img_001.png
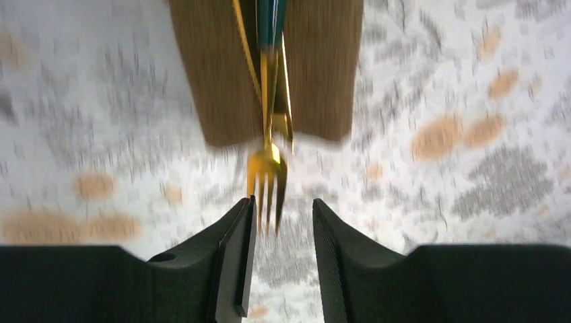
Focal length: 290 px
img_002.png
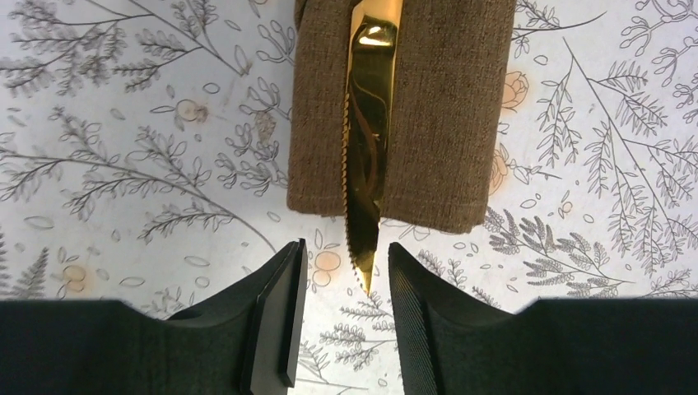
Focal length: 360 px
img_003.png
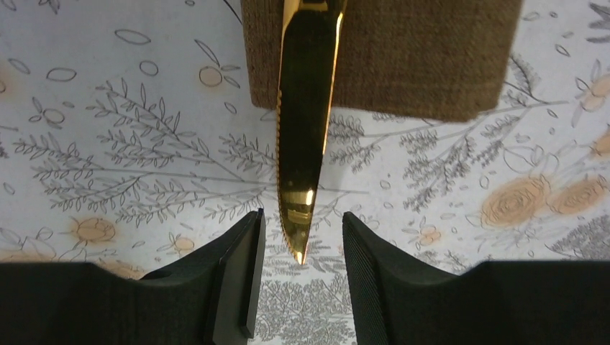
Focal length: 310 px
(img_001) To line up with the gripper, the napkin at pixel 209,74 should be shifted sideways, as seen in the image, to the right.
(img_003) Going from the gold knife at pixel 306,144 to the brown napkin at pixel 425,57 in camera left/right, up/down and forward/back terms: 35 millimeters right, 23 millimeters up and 19 millimeters back.
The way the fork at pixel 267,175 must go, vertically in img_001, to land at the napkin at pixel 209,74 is up.
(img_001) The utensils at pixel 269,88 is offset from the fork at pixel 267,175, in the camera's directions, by 3 millimeters right, 42 millimeters up and 36 millimeters back.
